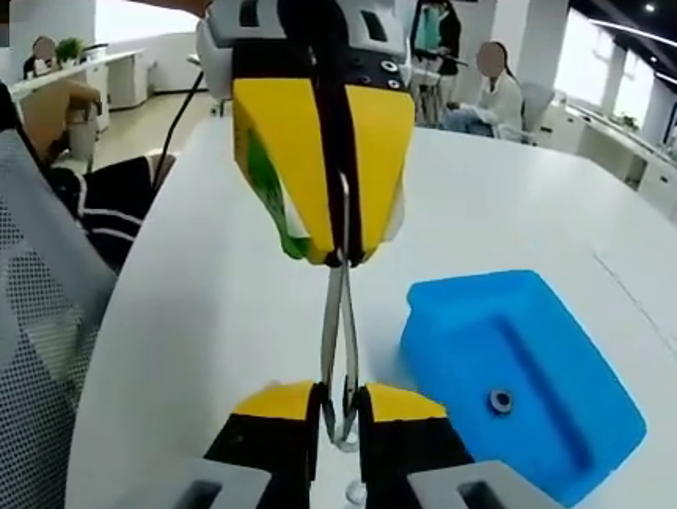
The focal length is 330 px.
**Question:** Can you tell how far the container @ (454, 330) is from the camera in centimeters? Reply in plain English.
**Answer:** Depth: 24.3 centimetres.

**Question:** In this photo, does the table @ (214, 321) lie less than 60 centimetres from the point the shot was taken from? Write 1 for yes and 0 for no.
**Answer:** 1

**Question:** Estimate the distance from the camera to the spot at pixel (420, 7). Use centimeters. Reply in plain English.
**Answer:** The spot at pixel (420, 7) sits about 140.0 centimetres away.

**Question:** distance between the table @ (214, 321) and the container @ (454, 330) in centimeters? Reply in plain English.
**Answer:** Best guess: 18.2 centimetres.

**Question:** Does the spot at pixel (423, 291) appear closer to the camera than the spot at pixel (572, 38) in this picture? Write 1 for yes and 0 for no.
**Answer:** 1

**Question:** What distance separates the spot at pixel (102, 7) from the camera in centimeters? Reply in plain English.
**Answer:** I'd say 258.2 centimetres.

